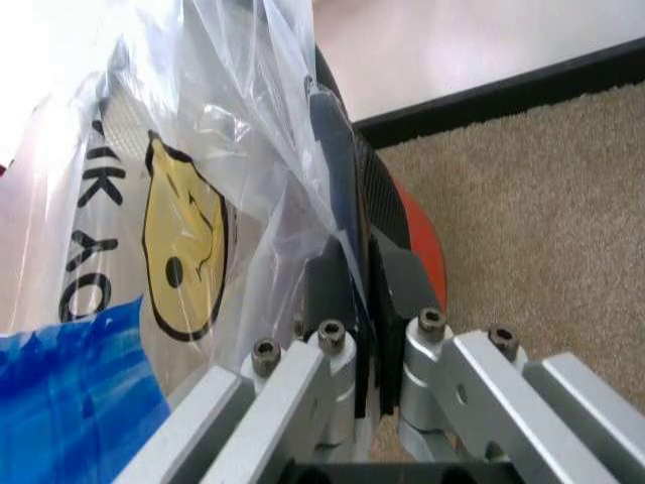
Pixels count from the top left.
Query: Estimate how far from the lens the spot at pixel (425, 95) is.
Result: Roughly 449 millimetres
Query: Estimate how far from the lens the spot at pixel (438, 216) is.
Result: Roughly 456 millimetres
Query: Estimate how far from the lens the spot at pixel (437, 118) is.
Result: Roughly 474 millimetres
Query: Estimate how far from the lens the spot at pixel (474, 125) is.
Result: Roughly 471 millimetres
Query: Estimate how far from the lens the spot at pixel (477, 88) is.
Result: Roughly 430 millimetres
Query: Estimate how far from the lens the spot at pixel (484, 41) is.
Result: Roughly 384 millimetres
